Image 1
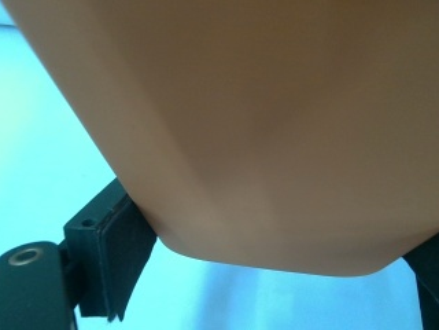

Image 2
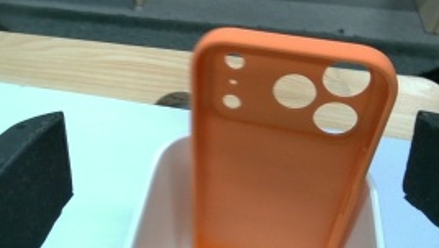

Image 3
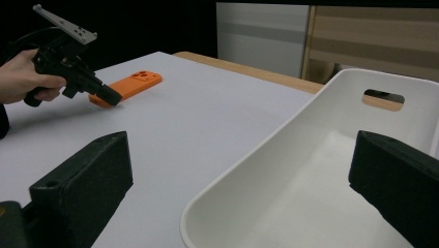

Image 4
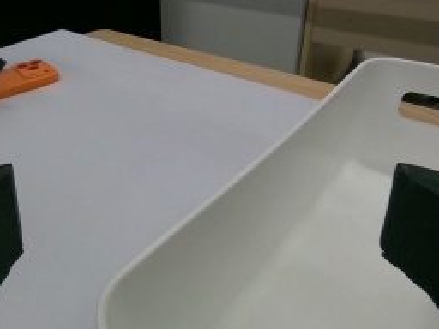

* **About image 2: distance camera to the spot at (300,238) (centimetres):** 18.7
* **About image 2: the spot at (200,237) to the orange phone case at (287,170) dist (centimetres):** 7.5
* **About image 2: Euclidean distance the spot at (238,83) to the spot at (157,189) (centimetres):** 6.2
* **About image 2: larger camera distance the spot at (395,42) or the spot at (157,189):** spot at (395,42)
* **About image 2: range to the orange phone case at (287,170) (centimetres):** 16.3
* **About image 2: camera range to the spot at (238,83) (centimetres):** 14.1
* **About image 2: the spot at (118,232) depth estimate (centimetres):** 24.0
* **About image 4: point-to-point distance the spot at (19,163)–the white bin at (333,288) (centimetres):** 28.2
